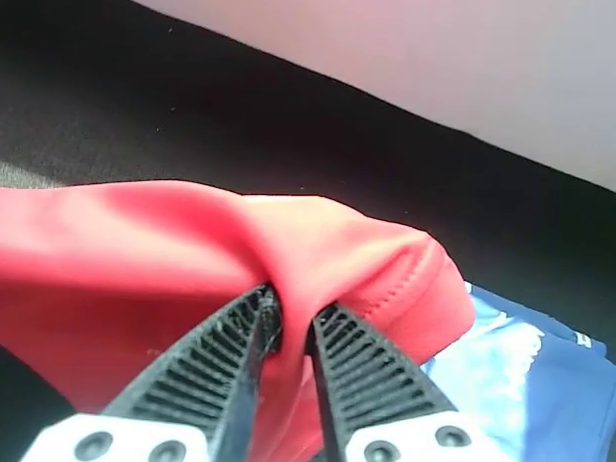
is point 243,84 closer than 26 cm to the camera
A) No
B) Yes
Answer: A) No
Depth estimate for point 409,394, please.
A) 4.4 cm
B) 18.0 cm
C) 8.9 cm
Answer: C) 8.9 cm
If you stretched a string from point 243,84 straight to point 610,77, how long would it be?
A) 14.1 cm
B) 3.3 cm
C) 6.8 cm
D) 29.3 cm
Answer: D) 29.3 cm
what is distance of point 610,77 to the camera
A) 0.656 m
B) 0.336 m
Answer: B) 0.336 m
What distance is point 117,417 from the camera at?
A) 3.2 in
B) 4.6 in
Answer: A) 3.2 in
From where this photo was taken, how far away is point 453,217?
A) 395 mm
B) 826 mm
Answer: A) 395 mm
